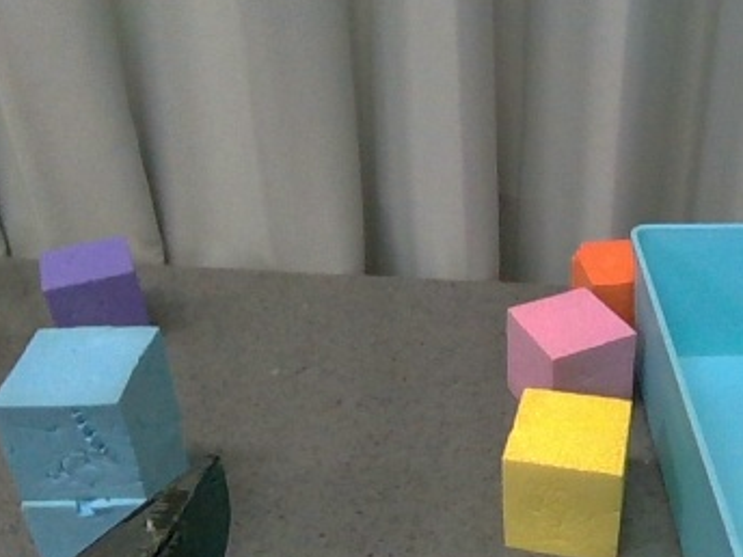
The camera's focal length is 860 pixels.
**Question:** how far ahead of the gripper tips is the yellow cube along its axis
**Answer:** about 256 millimeters

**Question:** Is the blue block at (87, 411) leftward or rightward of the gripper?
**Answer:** left

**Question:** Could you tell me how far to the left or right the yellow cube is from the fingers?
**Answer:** right 27 millimeters

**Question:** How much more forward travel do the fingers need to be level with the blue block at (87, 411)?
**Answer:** about 220 millimeters

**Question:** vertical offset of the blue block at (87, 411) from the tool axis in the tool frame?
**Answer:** down 165 millimeters

